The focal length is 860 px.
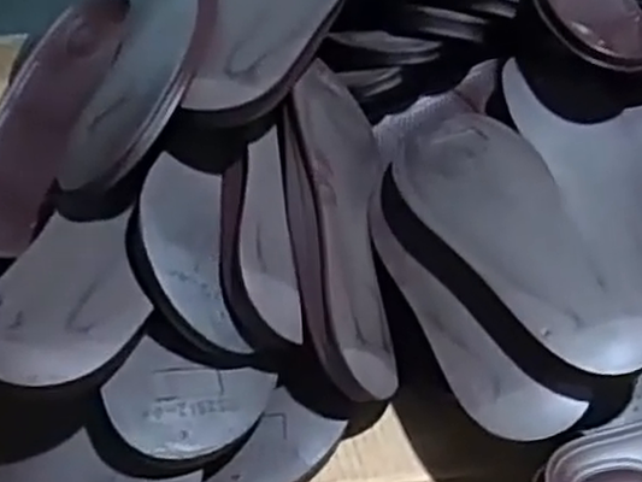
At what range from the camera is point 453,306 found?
0.498 meters

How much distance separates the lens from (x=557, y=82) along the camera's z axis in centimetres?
63.9

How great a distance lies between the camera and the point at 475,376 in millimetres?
463

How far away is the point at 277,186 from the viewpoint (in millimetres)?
546

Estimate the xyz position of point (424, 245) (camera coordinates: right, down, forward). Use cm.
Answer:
(6.5, 0.3, 53.1)

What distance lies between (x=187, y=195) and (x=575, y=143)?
28.3 cm

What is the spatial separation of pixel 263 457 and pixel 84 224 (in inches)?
6.80

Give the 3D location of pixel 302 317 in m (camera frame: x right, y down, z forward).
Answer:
(-0.009, 0.044, 0.497)

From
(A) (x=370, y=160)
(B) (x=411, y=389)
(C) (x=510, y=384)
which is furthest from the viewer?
(A) (x=370, y=160)

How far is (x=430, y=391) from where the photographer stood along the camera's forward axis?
50.9 cm

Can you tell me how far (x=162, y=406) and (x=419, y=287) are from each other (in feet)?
0.536

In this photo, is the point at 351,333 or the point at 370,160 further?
the point at 370,160

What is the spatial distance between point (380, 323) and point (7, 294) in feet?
0.665

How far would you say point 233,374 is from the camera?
48.8cm

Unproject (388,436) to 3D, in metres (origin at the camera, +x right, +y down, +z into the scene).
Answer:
(0.040, 0.116, 0.503)

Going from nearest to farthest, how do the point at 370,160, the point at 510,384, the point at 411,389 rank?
the point at 510,384
the point at 411,389
the point at 370,160

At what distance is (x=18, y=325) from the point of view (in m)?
0.459

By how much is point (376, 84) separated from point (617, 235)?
216 millimetres

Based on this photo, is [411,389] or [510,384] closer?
[510,384]

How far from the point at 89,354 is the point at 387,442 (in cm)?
17.1

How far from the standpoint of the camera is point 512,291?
47.2 cm

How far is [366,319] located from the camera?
50.7cm
